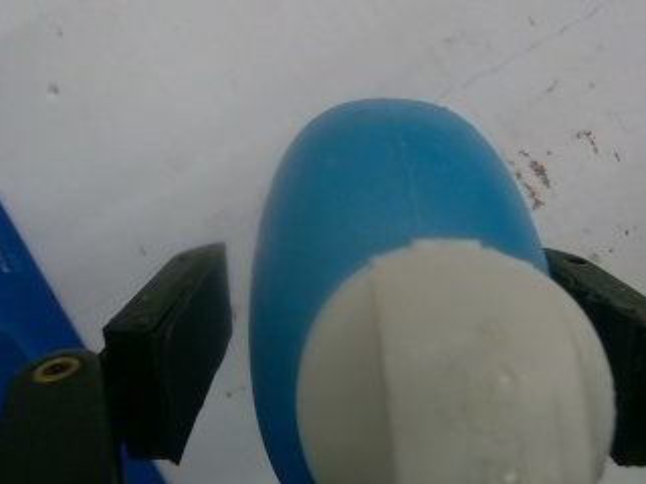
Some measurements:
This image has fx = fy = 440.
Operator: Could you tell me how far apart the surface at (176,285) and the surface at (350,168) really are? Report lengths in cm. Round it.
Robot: Around 4 centimeters.
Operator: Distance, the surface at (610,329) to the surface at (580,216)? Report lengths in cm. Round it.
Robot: Around 18 centimeters.
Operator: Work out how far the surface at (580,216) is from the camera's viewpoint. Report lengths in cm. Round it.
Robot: Around 23 centimeters.
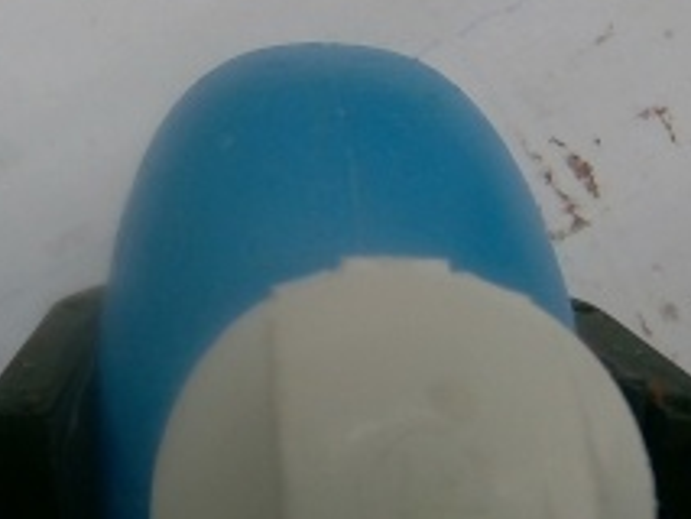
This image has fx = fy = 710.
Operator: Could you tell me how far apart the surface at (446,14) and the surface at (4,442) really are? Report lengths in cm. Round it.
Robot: Around 22 centimeters.
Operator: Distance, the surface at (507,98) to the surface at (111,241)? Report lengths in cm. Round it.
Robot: Around 14 centimeters.
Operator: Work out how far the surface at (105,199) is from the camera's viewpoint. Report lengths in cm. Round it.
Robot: Around 23 centimeters.
